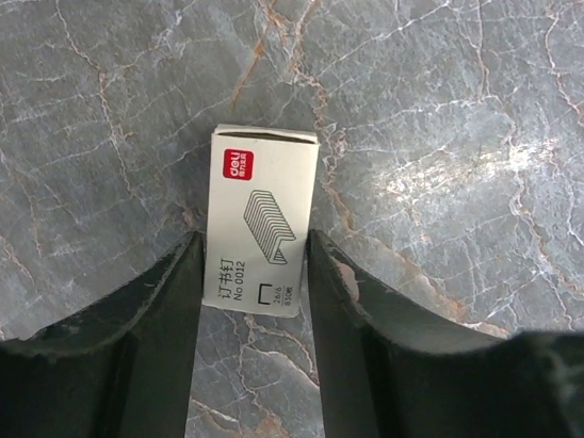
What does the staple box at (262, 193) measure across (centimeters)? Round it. About 3 cm.
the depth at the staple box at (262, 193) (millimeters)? About 131 mm.
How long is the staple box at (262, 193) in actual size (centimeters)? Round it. About 6 cm.
